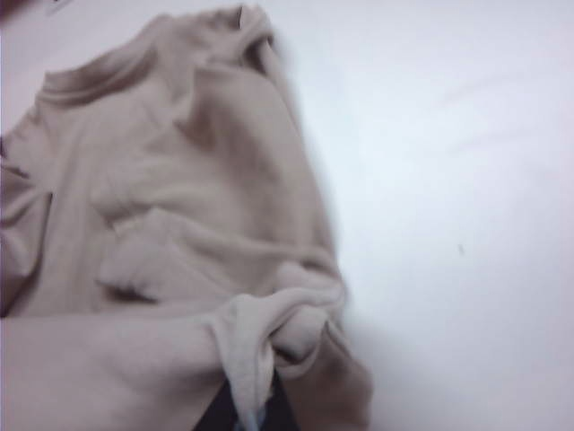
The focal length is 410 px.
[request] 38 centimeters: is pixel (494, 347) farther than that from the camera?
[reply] Nope
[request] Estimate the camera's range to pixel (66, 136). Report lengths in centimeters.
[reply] 40.9 centimeters or so.
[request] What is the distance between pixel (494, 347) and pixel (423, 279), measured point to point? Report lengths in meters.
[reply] That's roughly 0.045 meters.
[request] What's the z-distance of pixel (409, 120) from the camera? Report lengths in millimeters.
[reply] Around 242 millimeters.
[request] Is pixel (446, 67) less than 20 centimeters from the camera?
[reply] Nope
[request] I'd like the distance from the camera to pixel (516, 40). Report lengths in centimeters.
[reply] 22.3 centimeters.
